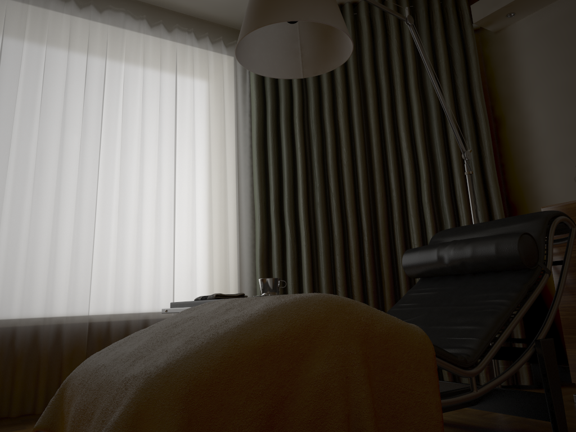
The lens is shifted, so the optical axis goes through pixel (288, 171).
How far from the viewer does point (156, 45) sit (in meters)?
3.21

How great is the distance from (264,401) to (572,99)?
2.60 meters

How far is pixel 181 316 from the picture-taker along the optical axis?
1443mm

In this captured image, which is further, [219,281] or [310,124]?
[310,124]

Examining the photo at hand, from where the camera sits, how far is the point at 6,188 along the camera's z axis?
2.55m

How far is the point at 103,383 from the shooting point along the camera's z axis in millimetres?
1110

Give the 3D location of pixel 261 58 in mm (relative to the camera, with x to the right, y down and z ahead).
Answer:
(-109, -469, 2062)

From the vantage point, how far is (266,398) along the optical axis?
1041 millimetres

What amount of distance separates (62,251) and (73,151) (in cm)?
55

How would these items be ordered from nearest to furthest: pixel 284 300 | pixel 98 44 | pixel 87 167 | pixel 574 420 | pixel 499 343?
pixel 284 300, pixel 499 343, pixel 574 420, pixel 87 167, pixel 98 44

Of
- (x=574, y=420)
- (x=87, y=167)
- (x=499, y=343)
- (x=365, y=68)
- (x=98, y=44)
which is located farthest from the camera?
(x=365, y=68)

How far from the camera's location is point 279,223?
3.14 metres

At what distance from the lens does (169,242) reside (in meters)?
2.91

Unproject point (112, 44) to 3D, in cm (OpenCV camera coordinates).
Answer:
(-107, -77, 302)

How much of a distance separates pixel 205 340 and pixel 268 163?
7.58ft

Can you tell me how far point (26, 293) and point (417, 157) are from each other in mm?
2314

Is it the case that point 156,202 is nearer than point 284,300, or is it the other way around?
point 284,300

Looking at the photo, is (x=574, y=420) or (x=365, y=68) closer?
(x=574, y=420)

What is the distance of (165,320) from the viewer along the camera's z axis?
148cm

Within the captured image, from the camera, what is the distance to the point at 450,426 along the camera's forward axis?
193 centimetres

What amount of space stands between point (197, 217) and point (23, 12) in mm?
1512

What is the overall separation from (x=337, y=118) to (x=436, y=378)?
2.21 m

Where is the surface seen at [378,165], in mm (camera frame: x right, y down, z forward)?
(573, -35, 3132)
